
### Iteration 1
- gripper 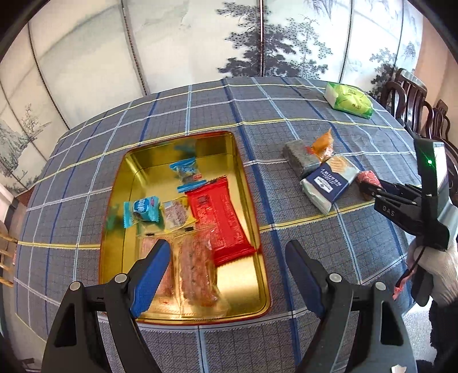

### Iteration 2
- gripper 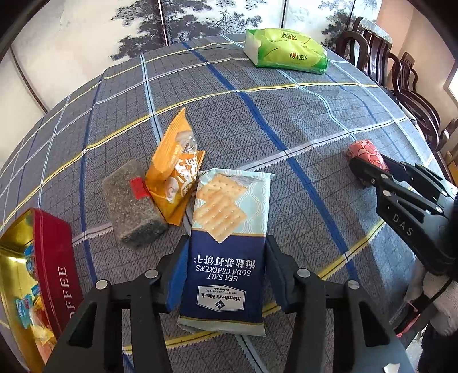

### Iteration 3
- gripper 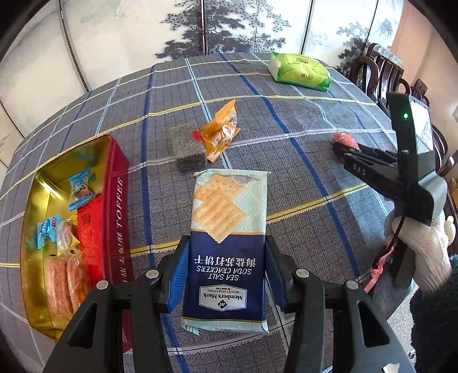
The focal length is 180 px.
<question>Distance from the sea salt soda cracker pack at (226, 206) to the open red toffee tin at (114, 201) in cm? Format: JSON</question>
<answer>{"value_cm": 11.8}</answer>
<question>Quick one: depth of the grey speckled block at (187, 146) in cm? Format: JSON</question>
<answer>{"value_cm": 19.2}</answer>
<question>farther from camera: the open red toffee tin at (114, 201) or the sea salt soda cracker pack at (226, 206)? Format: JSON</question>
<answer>{"value": "open red toffee tin"}</answer>
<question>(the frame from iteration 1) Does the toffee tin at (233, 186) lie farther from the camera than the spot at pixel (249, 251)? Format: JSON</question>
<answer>{"value": true}</answer>
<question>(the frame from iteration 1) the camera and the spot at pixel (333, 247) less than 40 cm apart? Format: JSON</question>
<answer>{"value": true}</answer>
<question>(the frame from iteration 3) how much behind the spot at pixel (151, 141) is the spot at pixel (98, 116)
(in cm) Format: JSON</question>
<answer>{"value_cm": 4.5}</answer>
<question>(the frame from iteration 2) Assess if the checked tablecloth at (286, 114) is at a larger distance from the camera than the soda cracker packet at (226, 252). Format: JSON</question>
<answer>{"value": true}</answer>
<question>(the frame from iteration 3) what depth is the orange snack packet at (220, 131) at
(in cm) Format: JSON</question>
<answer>{"value_cm": 20.1}</answer>
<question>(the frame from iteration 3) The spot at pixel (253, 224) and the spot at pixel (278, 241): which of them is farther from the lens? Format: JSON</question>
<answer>{"value": "spot at pixel (278, 241)"}</answer>
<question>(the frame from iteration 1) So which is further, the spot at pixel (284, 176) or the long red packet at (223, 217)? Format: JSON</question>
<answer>{"value": "spot at pixel (284, 176)"}</answer>
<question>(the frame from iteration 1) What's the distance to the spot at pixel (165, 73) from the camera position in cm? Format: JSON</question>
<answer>{"value_cm": 55.7}</answer>
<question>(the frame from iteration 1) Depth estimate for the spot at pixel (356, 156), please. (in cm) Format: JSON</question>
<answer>{"value_cm": 27.6}</answer>
